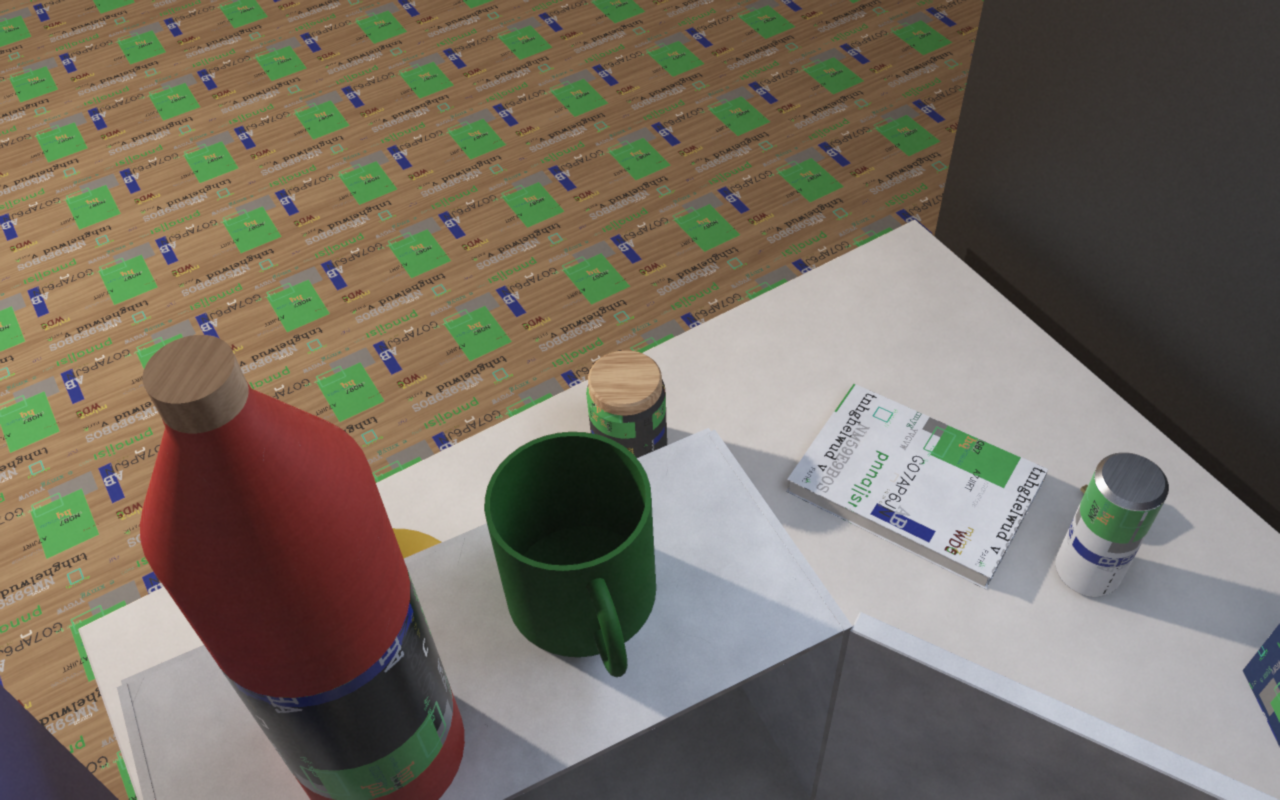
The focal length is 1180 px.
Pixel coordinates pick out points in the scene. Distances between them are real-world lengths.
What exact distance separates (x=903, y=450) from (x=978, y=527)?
96mm

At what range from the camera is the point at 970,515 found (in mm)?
998

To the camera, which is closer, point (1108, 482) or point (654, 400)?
point (1108, 482)

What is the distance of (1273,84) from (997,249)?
0.384 m

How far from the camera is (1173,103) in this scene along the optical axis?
0.959 meters

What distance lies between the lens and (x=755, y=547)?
0.702m

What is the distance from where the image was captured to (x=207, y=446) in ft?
1.307

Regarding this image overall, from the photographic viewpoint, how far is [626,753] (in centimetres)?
89.2

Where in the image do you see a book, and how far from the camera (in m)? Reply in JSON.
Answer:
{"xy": [918, 484], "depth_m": 1.020}

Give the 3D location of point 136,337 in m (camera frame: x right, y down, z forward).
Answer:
(-0.919, -0.114, 2.157)

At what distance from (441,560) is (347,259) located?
166.4cm

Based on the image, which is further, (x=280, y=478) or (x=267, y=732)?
(x=267, y=732)

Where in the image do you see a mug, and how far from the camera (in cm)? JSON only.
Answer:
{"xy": [573, 524], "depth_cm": 70.9}

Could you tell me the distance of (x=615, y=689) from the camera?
25.50 inches

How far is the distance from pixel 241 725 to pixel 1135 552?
0.666 m

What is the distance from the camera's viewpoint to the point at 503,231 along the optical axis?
2299 mm

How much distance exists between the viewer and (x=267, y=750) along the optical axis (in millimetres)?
633

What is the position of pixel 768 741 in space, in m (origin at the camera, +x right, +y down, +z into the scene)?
(0.097, 0.258, 0.894)

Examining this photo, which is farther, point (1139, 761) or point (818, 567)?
point (818, 567)
